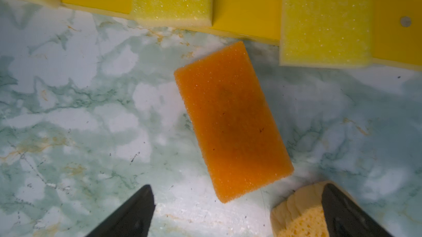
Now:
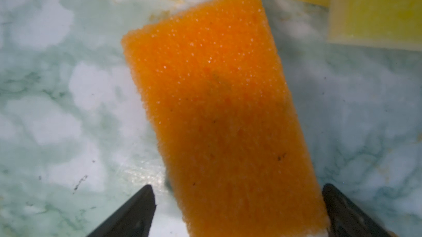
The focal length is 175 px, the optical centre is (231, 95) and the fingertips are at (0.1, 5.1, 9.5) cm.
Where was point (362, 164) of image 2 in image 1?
[310, 139]
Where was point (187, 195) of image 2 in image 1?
[209, 156]
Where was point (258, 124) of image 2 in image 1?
[248, 113]
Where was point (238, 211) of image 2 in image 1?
[239, 164]
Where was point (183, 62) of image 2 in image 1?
[206, 82]
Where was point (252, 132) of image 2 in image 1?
[244, 117]
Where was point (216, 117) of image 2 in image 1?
[224, 110]
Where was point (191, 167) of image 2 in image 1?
[211, 139]
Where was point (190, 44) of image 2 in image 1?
[209, 72]
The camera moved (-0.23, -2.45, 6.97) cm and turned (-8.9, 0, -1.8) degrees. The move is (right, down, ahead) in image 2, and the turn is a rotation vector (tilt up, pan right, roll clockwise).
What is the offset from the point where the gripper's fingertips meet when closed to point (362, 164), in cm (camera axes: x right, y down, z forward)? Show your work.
Same point in image 1: (310, 139)
Lens distortion: small
Corrected for the turn = (310, 139) rotated by (8.9, 0, 1.8) degrees = (307, 113)
Shift in x = 307 - 362 = -55 px
Pixels from centre = 307 - 231 = 76 px
Depth = (focal length * move right - pixels from centre * move ahead) / shift = (175 * (-0.23) - 76 * 6.97) / (-55) = (-40.25 - 529.72) / (-55) = -569.97 / (-55) = 10.4 cm
Right of the camera ~ 7.8 cm
Down from the camera ~ 3.9 cm
From the fingertips = (right, down, depth) - fingertips = (7.8, 3.9, 10.4) - (0.1, 5.1, 9.5) = (7.7, -1.2, 0.9) cm
Between the fingers? no
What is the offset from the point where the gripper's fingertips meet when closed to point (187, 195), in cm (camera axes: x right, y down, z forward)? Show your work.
Same point in image 1: (209, 156)
Lens distortion: small
Corrected for the turn = (209, 156) rotated by (8.9, 0, 1.8) degrees = (208, 126)
Shift in y = 126 - 195 = -69 px
Pixels from centre = 126 - 95 = 31 px
Depth = (focal length * move down - pixels from centre * move ahead) / shift = (175 * (-2.45) - 31 * 6.97) / (-69) = (-428.75 - 216.07) / (-69) = -644.82 / (-69) = 9.3 cm
Right of the camera ~ -2.4 cm
Down from the camera ~ 5.0 cm
From the fingertips = (right, down, depth) - fingertips = (-2.4, 5.0, 9.3) - (0.1, 5.1, 9.5) = (-2.5, -0.1, -0.2) cm
Between the fingers? maybe
